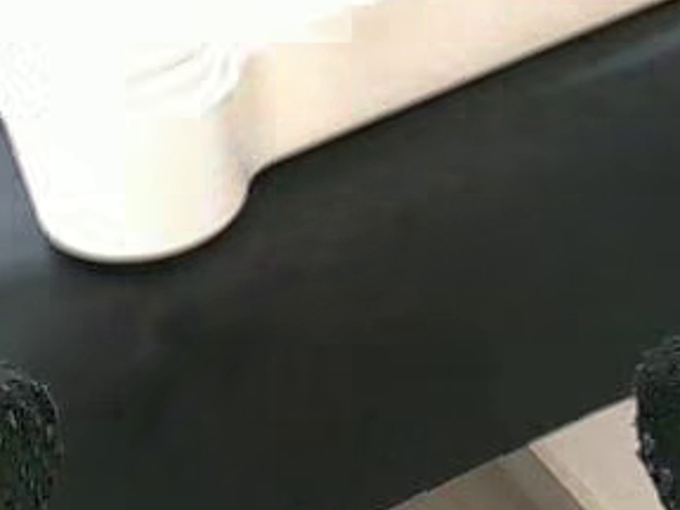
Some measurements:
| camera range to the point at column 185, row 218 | 21 centimeters |
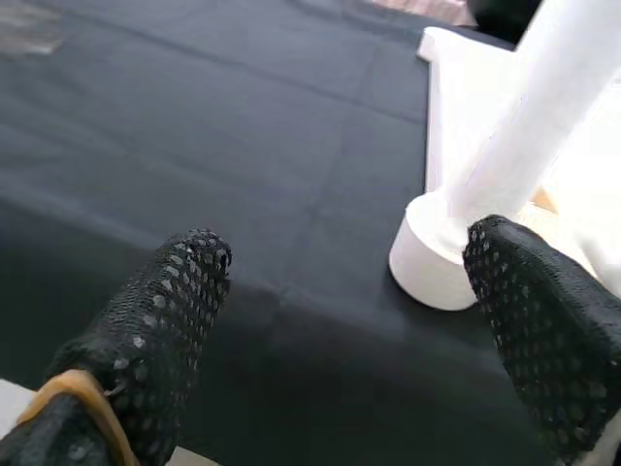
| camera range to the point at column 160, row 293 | 7 centimeters |
